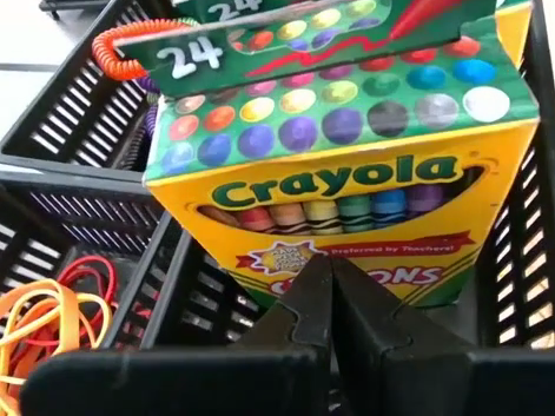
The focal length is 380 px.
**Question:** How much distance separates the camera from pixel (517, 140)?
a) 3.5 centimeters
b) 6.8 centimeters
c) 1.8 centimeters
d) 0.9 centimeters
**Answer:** b)

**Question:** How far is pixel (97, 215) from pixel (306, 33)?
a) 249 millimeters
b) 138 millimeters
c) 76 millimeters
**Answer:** b)

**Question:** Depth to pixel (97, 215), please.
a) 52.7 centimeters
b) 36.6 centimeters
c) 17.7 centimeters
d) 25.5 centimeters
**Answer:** c)

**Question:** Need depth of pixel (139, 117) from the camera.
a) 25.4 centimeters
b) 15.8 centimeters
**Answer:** a)

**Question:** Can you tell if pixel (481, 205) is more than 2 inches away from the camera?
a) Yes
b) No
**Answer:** a)

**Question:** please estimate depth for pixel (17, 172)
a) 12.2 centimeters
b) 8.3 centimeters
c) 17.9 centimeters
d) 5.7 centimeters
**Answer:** c)

